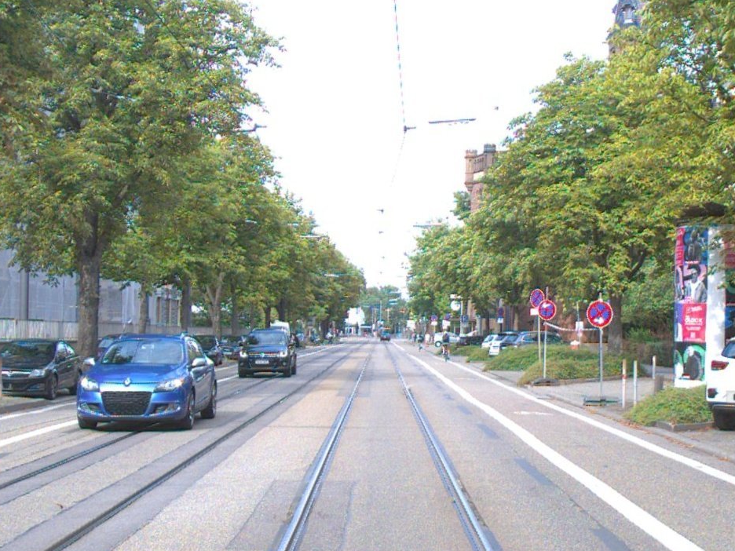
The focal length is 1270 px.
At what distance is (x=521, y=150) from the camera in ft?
144

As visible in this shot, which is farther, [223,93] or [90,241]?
[90,241]

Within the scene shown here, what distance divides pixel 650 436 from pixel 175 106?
18.2 metres

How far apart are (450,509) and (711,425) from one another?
12124 mm

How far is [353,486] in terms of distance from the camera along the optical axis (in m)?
12.7

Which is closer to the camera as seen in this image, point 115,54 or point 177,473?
point 177,473

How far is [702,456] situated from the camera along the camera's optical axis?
17.0m

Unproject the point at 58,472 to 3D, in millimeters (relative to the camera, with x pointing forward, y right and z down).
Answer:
(13667, -3334, 2034)

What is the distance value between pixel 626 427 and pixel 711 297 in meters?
7.05

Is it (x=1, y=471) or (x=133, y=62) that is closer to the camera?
(x=1, y=471)

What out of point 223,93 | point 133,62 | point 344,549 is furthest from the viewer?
point 133,62

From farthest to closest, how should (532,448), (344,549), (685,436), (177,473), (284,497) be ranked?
(685,436)
(532,448)
(177,473)
(284,497)
(344,549)

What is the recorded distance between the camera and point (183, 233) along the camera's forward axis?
48.1 m

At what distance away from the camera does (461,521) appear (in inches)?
403

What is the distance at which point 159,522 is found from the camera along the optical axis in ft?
33.2

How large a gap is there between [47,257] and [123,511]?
82.3 feet

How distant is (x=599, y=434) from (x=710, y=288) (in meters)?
9.17

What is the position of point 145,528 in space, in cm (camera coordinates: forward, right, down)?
(977, -172, 187)

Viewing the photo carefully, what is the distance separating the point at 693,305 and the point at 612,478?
15581 mm

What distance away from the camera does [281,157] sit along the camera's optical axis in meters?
66.1

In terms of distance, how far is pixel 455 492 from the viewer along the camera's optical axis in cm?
1223

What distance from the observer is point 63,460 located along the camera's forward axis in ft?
49.9

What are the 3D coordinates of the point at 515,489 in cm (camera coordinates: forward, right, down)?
(1268, 149, 205)
